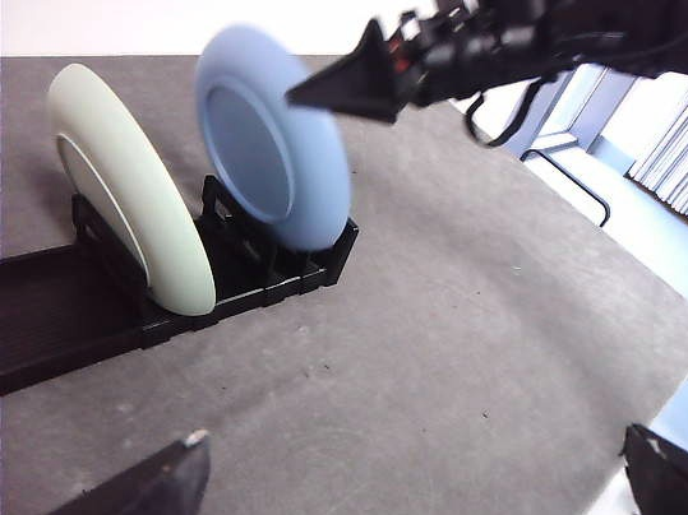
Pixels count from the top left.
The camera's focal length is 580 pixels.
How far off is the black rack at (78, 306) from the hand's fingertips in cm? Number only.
44.8
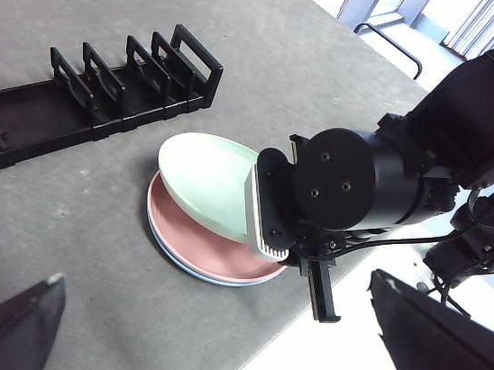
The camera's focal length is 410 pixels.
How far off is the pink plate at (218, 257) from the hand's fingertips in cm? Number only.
37.8
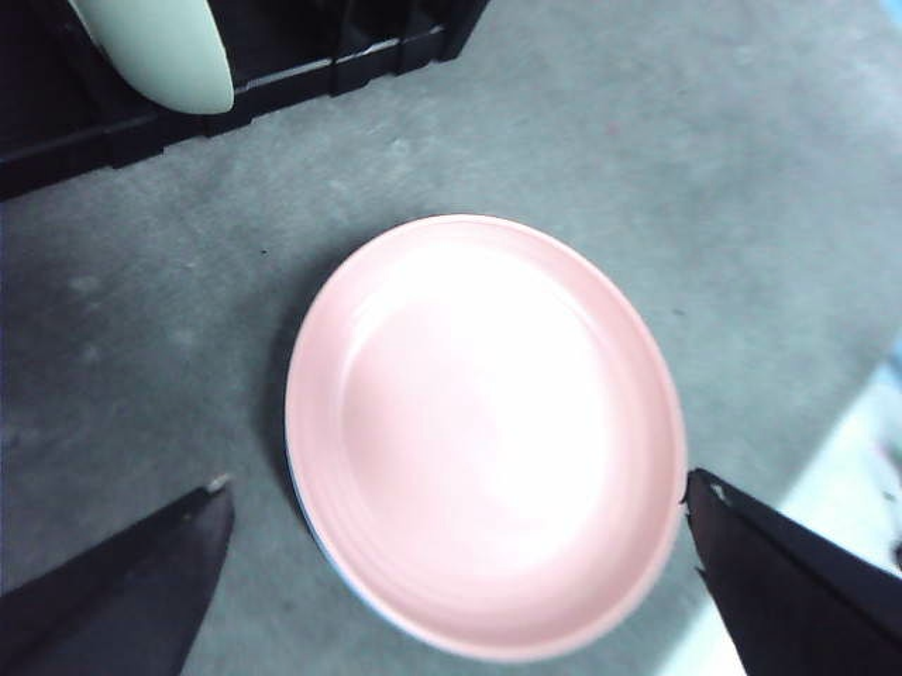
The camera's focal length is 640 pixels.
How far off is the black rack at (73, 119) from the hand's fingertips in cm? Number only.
26.4
